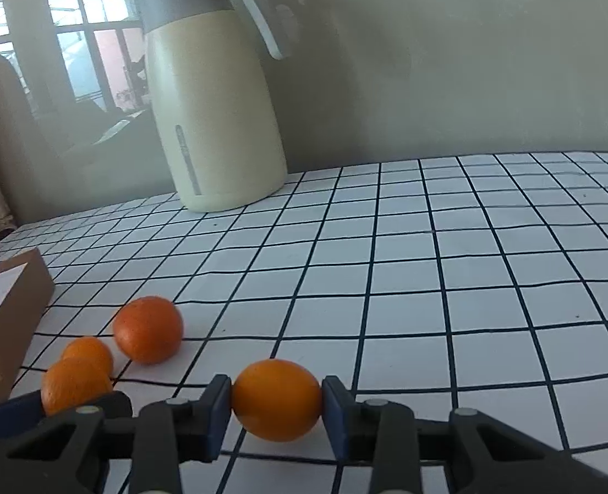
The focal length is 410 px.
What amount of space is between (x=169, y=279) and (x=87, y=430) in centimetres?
26.0

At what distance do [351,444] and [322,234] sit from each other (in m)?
0.257

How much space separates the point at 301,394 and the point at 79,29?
0.642m

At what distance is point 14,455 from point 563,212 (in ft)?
1.208

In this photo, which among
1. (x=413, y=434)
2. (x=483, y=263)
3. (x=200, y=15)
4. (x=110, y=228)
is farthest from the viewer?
(x=110, y=228)

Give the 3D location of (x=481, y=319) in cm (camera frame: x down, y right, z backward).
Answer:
(3.7, 9.7, -20.6)

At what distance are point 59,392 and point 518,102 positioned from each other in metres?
0.533

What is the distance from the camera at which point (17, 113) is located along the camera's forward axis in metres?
0.588

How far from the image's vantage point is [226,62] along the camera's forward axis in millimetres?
384

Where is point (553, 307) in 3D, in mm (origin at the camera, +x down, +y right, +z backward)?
(30, 142, -200)

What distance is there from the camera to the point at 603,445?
118 mm

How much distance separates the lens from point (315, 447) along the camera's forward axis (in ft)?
0.512

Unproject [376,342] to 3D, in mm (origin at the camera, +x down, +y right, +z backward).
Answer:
(49, 38, -209)

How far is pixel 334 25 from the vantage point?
450mm

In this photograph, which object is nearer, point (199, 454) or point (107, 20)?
point (199, 454)

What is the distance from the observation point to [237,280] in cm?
29.8

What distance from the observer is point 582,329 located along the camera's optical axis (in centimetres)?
17.8

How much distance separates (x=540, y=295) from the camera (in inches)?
8.34

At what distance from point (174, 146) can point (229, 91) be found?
83 mm

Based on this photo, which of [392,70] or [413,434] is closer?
[413,434]

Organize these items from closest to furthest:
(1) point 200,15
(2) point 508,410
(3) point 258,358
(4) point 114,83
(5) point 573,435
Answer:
1. (5) point 573,435
2. (2) point 508,410
3. (3) point 258,358
4. (1) point 200,15
5. (4) point 114,83

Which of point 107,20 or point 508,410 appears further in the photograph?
point 107,20

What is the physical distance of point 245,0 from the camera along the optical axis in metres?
0.351
